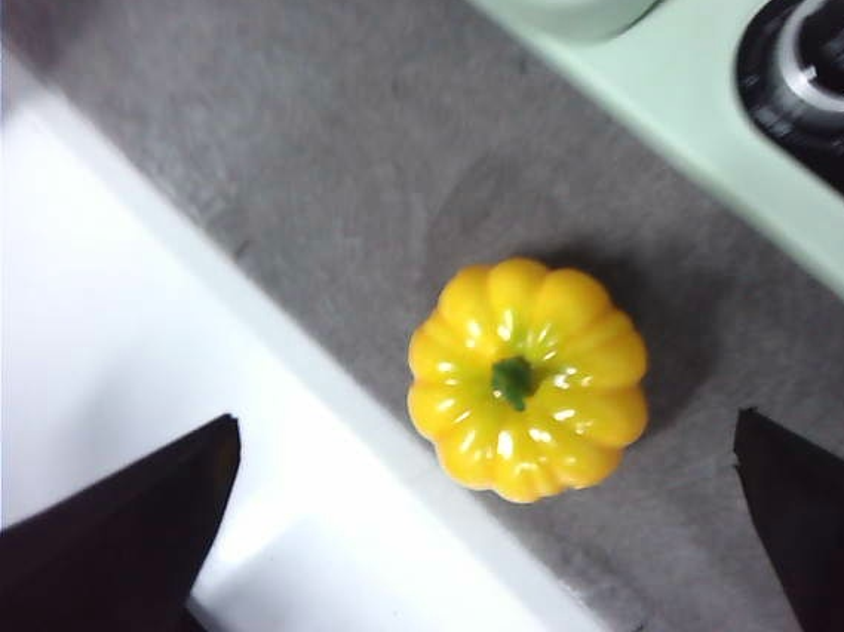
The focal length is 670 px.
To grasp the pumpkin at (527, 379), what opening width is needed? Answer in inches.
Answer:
2.8 inches.
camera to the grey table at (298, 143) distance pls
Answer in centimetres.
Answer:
28.4 centimetres.
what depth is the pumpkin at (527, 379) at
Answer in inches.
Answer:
8.1 inches.
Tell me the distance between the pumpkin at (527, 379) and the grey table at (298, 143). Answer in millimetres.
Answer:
149 millimetres.
